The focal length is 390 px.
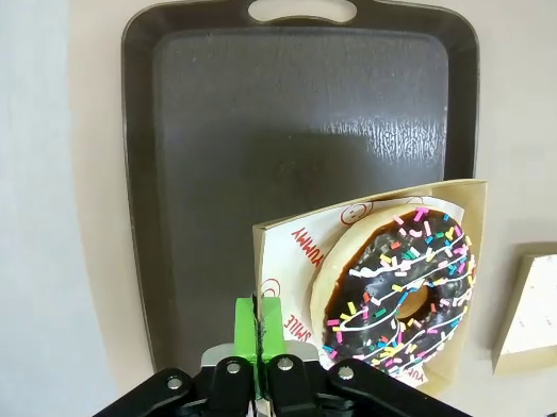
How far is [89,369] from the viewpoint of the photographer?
2.155 feet

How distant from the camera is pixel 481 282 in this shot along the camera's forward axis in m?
0.347

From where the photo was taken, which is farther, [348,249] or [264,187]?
[264,187]

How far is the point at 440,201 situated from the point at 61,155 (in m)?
0.594

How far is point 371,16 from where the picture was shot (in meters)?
0.274

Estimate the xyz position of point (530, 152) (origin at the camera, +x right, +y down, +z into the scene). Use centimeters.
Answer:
(24.1, -5.2, 31.1)

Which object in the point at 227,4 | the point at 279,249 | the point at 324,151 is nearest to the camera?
the point at 279,249

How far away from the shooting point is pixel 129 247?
13.64 inches

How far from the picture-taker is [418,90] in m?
0.299

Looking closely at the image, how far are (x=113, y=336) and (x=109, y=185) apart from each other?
0.551ft

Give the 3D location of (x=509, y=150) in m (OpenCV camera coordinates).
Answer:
(0.215, -0.053, 0.312)

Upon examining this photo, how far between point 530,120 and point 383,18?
6.74 inches

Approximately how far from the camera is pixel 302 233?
0.156m

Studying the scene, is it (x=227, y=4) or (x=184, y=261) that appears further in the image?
(x=184, y=261)

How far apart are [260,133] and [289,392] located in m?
0.248

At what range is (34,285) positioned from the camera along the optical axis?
0.624 metres

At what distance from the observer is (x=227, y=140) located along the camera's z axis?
315 mm

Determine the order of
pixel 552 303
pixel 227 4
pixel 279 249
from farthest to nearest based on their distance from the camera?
pixel 552 303, pixel 227 4, pixel 279 249

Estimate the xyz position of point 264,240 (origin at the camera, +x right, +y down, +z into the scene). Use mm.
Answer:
(-5, 13, 149)

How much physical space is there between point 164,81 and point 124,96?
0.038 metres

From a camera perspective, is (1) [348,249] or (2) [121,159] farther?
(2) [121,159]

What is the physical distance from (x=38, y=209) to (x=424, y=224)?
2.130 ft

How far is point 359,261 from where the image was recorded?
156 millimetres
